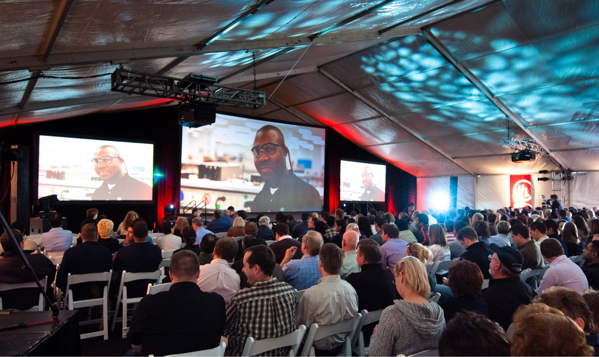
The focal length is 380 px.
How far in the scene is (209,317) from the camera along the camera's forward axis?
7.02ft

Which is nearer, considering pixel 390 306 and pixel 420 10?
pixel 390 306

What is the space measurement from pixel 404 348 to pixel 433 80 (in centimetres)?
939

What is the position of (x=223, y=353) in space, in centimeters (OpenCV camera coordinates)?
(-45, 104, 228)

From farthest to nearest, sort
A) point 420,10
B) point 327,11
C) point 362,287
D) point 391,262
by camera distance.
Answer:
point 420,10 → point 327,11 → point 391,262 → point 362,287

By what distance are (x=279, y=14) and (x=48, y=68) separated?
115 inches

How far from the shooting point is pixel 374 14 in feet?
22.1

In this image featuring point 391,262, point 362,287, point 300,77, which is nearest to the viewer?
point 362,287

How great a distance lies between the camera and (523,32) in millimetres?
7742

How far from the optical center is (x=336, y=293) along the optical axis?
2668 mm

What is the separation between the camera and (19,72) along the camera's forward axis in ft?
15.3

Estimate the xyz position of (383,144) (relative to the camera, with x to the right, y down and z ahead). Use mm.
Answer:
(3342, -1359, 15344)

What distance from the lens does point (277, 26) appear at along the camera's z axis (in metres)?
5.86

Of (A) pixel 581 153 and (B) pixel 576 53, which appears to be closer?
(B) pixel 576 53

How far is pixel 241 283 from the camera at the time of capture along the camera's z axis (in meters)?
3.39

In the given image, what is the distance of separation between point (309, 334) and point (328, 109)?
11939 mm

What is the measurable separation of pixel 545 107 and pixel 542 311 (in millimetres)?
10432

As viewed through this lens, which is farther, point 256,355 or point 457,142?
point 457,142

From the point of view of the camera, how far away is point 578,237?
228 inches

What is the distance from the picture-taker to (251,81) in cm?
1058

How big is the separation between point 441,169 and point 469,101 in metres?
5.91

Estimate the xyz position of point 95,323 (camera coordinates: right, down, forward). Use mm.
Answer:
(-2350, 1669, 4426)

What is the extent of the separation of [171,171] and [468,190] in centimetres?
1178
